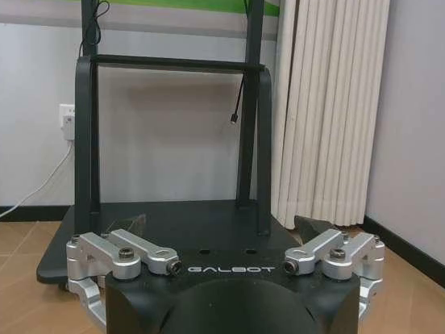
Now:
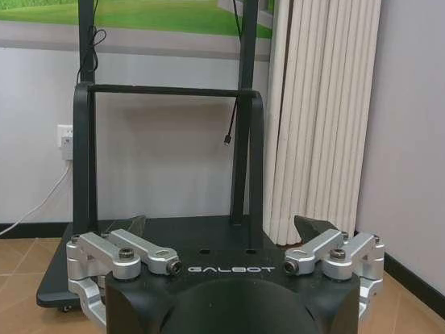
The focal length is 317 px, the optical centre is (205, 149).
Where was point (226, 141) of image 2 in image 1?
[233, 120]
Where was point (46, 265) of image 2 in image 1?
[47, 246]
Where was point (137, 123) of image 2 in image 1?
[141, 103]
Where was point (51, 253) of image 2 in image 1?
[51, 235]
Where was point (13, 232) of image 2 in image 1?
[13, 215]
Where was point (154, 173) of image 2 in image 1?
[158, 155]
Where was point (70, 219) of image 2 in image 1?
[72, 202]
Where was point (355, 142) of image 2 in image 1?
[366, 122]
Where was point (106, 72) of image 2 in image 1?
[109, 48]
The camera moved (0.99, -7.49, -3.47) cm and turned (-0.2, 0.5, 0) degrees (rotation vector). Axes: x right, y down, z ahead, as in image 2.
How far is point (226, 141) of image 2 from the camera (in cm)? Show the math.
In image 1: (233, 120)
Lens distortion: small
With the camera's turn undone = (233, 120) rotated by (0.2, -0.5, 0) degrees = (230, 119)
Shift in y = 119 − 141 = -22 px
Pixels from centre = 119 − 149 = -30 px
Depth = (focal length × move down − pixels from centre × move ahead) / shift = (317 × (-7.49) − (-30) × (-3.47)) / (-22) = (-2374.33 − 104.1) / (-22) = -2478.43 / (-22) = 112.7 cm
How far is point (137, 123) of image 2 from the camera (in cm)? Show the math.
In image 1: (141, 103)
Lens distortion: small
With the camera's turn undone = (141, 103) rotated by (0.2, -0.5, 0) degrees = (138, 102)
Shift in y = 102 − 123 = -21 px
Pixels from centre = 102 − 149 = -47 px
Depth = (focal length × move down − pixels from centre × move ahead) / shift = (317 × (-7.49) − (-47) × (-3.47)) / (-21) = (-2374.33 − 163.09) / (-21) = -2537.42 / (-21) = 120.8 cm
